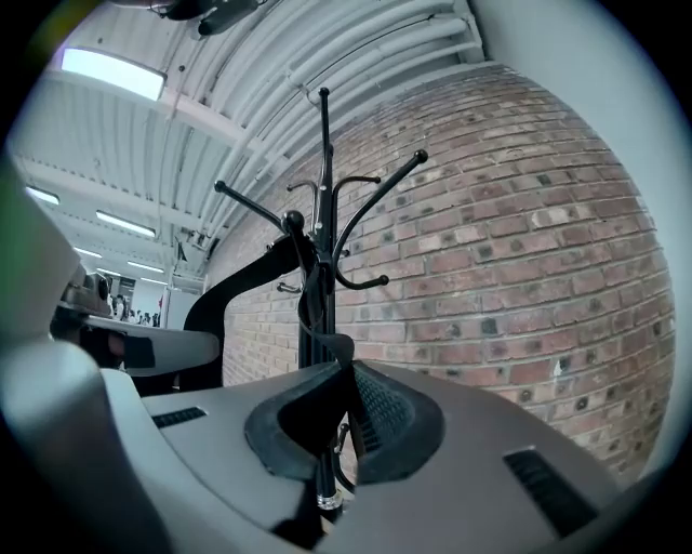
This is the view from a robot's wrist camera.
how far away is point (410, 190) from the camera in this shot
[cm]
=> 49.4
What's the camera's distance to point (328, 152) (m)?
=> 0.286
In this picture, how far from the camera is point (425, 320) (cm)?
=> 39.5
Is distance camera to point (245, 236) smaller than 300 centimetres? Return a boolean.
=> true
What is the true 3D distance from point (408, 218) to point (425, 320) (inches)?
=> 12.4
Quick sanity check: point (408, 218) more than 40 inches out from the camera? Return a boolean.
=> false
